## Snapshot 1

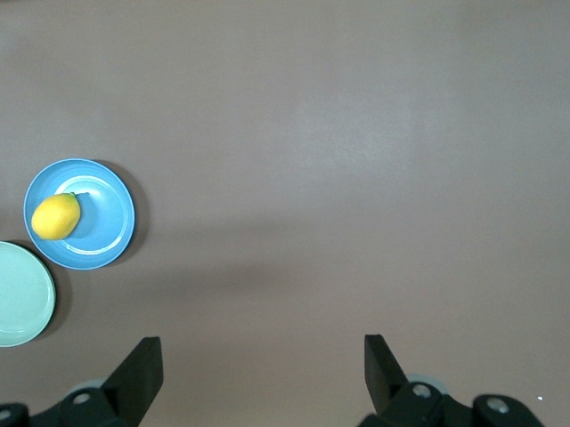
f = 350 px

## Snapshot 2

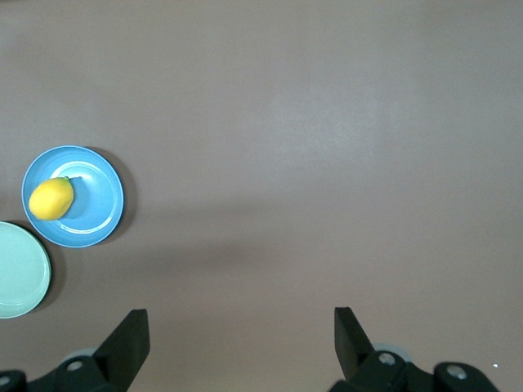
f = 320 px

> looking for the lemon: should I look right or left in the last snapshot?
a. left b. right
a
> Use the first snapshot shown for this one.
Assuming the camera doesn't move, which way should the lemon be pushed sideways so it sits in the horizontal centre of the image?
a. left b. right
b
